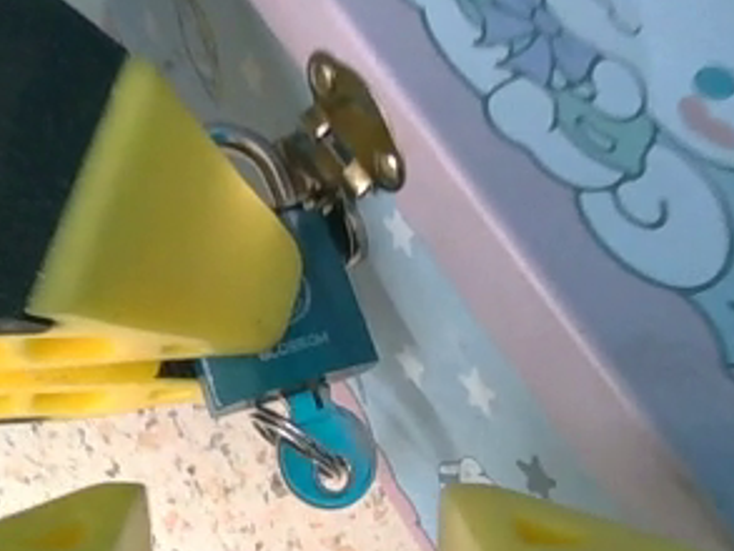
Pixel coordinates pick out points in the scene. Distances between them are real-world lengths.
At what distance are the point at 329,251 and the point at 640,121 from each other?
48 millimetres

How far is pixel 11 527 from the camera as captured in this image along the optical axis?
8.1 centimetres

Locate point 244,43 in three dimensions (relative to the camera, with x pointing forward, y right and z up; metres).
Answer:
(0.160, -0.021, 0.039)

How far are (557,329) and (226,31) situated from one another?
3.06 inches

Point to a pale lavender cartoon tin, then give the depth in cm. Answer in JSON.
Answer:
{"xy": [652, 56], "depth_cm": 14.6}

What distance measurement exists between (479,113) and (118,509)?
0.074m

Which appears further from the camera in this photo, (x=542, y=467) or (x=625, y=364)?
(x=542, y=467)

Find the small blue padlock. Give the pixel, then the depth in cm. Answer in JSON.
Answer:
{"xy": [329, 324], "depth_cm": 14.0}

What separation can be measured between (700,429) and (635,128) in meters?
0.042

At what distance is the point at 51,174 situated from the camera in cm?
10.7

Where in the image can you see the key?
[326,467]

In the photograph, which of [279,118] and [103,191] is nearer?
[103,191]

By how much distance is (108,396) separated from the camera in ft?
0.453

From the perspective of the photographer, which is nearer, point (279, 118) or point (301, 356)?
point (301, 356)

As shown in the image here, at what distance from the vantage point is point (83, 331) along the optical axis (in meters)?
0.109

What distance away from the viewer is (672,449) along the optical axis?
12.0cm

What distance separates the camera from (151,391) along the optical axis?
138mm

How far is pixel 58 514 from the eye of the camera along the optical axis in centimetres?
8.4

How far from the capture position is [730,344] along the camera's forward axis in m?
0.129

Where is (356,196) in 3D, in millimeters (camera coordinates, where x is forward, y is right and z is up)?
(146, -2, 12)
